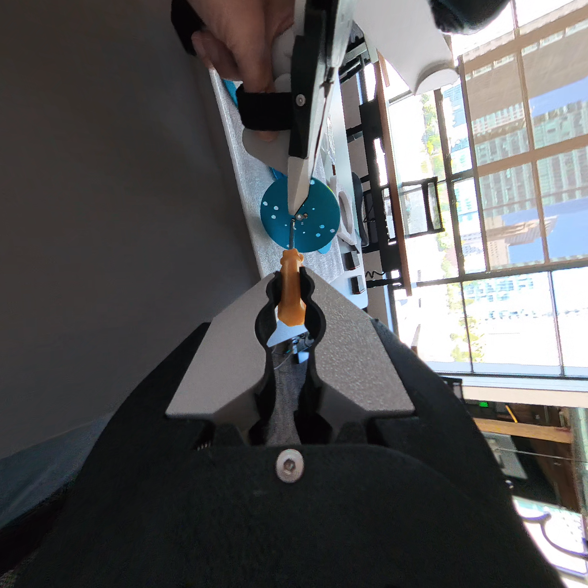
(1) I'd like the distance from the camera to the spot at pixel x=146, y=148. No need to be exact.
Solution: roughly 16 cm
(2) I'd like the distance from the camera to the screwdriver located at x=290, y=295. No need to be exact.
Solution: roughly 13 cm
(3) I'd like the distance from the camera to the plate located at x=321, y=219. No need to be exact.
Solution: roughly 24 cm
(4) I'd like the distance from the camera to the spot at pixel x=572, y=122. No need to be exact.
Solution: roughly 251 cm
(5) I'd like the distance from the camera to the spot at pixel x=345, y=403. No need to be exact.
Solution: roughly 7 cm
